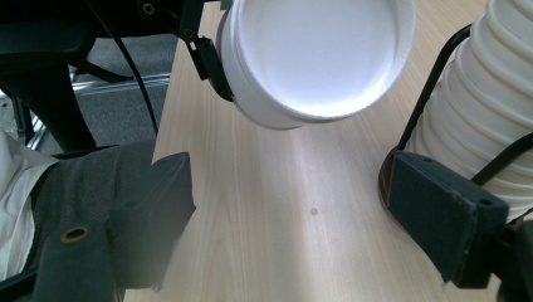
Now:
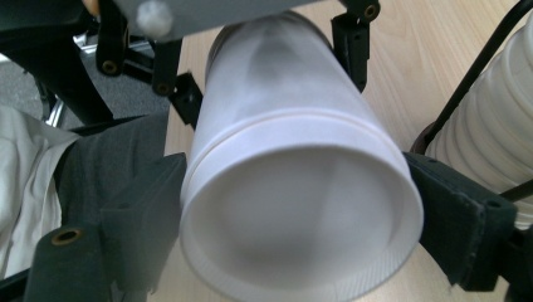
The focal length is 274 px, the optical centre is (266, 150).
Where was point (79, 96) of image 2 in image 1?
[65, 122]
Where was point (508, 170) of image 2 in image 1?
[457, 171]
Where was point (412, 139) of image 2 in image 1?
[382, 158]
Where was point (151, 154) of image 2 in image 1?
[135, 175]
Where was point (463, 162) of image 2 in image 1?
hidden
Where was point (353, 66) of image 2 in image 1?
hidden
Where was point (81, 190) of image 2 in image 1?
[57, 209]
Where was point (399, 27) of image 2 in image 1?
hidden
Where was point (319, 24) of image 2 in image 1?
hidden
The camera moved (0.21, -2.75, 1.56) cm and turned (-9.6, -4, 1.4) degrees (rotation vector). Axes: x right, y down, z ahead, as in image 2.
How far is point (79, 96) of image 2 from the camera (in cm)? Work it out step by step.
In image 1: (65, 122)
Lens distortion: small
Without the rotation = (65, 122) rotated by (9.6, 4, -1.4) degrees = (87, 82)
Parallax in y = 82 - 96 = -14 px
Pixels from centre = 82 - 150 = -68 px
Depth = (focal length * move down - pixels from centre * move ahead) / parallax = (274 * (-2.75) - (-68) * 1.56) / (-14) = (-753.5 - (-106.08)) / (-14) = -647.42 / (-14) = 46.2 cm
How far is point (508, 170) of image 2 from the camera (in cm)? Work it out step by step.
In image 1: (457, 171)
Lens distortion: small
Without the rotation = (457, 171) rotated by (9.6, 4, -1.4) degrees = (487, 120)
Parallax in y = 120 - 170 = -50 px
Pixels from centre = 120 - 150 = -30 px
Depth = (focal length * move down - pixels from centre * move ahead) / parallax = (274 * (-2.75) - (-30) * 1.56) / (-50) = (-753.5 - (-46.8)) / (-50) = -706.7 / (-50) = 14.1 cm
